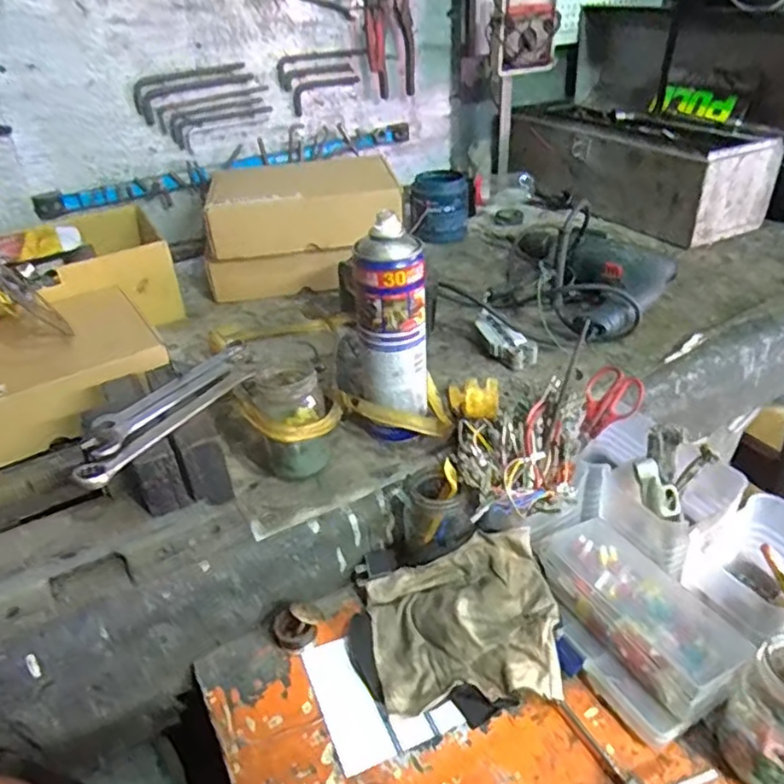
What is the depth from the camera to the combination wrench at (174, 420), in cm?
53.0
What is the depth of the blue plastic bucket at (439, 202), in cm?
109.8
